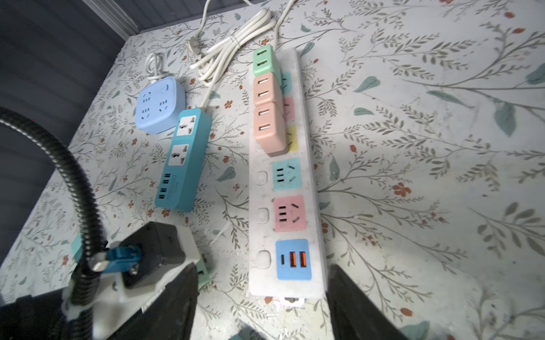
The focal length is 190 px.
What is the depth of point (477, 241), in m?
0.164
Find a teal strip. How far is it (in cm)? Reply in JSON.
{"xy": [186, 159], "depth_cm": 29.2}
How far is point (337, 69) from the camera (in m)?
0.276
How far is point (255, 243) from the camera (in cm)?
20.8
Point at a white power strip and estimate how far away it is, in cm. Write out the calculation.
Location: (283, 182)
Edge pixels: (286, 50), (288, 297)
Size in the image = √((288 - 286)² + (297 - 50)²) = 247 px
True size ≈ 29.6 cm
Distance from the camera = focal length · true size / size in the image = 190 · 29.6 / 247 = 22.8 cm
